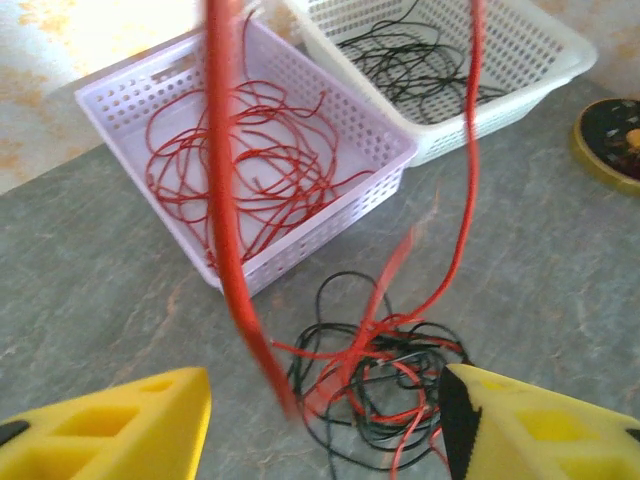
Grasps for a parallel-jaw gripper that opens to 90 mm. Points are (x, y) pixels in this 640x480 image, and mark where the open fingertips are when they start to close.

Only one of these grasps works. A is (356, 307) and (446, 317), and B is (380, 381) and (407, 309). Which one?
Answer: B

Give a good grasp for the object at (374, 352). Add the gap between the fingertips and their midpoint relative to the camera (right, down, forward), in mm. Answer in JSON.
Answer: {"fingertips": [[351, 352], [447, 365]], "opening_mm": 87, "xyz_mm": [77, 109, 361]}

